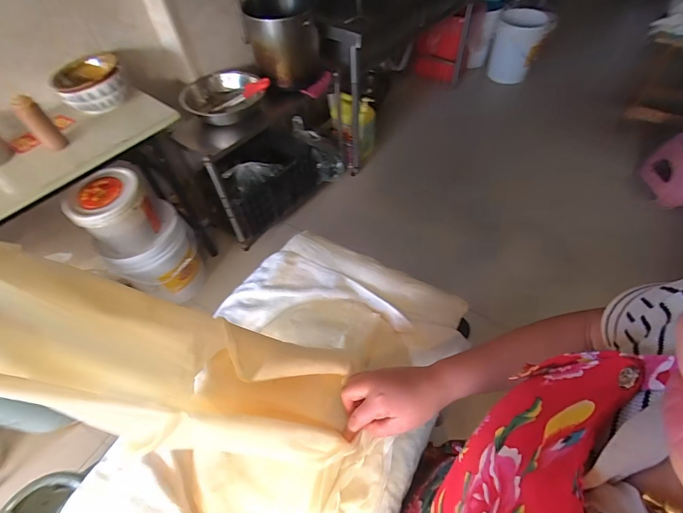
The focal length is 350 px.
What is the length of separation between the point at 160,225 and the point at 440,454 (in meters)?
1.272

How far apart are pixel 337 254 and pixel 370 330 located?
153mm

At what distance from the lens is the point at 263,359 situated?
0.404m

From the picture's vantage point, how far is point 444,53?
7.962ft

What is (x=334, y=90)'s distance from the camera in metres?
2.077

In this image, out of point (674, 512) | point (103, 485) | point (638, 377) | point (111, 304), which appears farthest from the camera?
point (103, 485)

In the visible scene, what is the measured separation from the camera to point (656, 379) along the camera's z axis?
0.694 ft

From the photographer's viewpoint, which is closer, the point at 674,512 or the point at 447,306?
the point at 674,512

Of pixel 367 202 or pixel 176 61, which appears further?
pixel 367 202

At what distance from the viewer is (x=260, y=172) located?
67.65 inches

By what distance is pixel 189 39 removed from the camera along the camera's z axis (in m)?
1.507

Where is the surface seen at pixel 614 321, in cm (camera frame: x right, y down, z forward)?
(25.6, 6.1, 32.7)

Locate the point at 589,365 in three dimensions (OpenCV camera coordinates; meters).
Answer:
(0.185, 0.082, 0.262)

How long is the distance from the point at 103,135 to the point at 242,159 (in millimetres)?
572

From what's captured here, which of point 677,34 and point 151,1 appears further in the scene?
point 677,34

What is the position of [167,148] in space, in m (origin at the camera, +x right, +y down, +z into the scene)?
(-0.734, -0.456, 1.477)

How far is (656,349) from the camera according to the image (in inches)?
9.63

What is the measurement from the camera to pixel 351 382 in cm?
44.8

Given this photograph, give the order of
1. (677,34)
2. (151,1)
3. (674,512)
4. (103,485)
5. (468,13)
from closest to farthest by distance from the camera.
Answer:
(674,512)
(103,485)
(151,1)
(677,34)
(468,13)

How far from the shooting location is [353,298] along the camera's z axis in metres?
0.586

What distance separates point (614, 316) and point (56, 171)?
1561mm

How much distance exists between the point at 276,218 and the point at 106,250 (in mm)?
721

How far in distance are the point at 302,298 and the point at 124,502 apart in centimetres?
34.5
